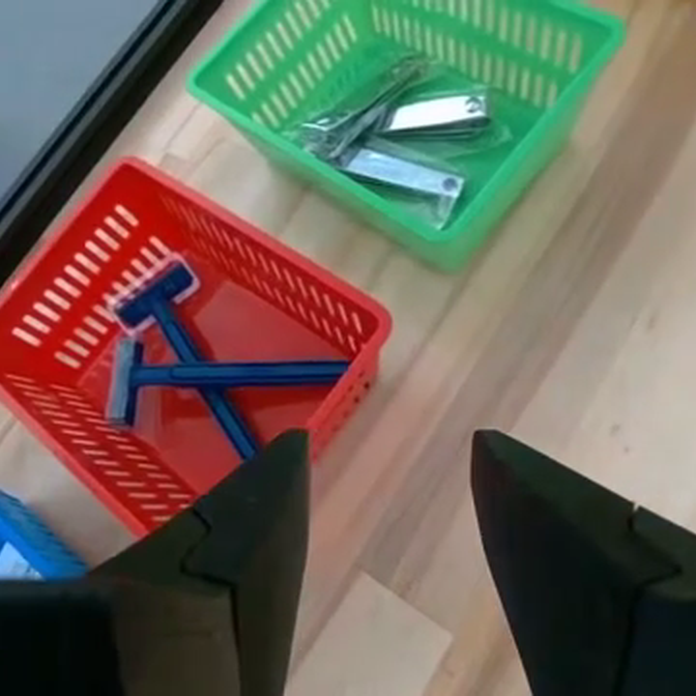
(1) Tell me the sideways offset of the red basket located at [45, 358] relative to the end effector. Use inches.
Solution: 5.7 in to the left
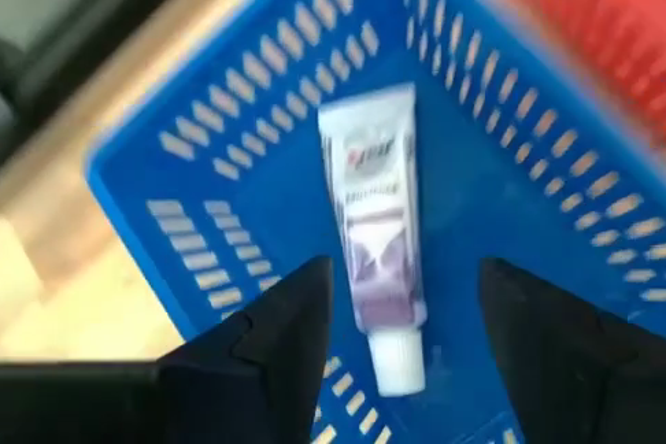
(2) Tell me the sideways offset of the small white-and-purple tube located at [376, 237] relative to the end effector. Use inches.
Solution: 0.3 in to the left
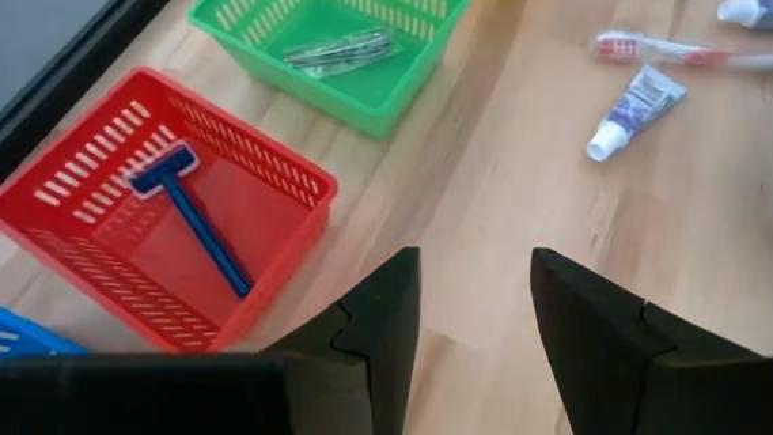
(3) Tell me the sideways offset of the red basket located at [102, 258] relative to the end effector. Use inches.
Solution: 8.2 in to the left
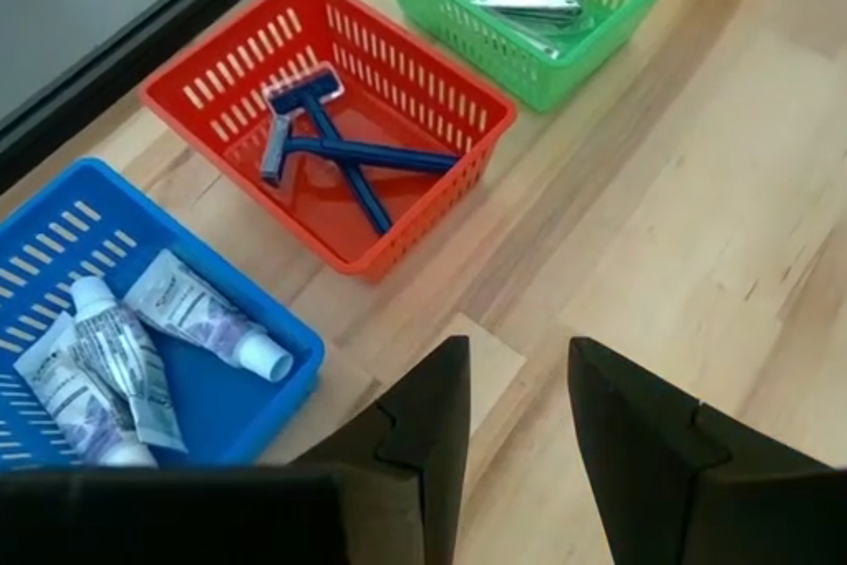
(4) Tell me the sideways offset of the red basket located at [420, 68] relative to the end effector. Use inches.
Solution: 1.5 in to the left
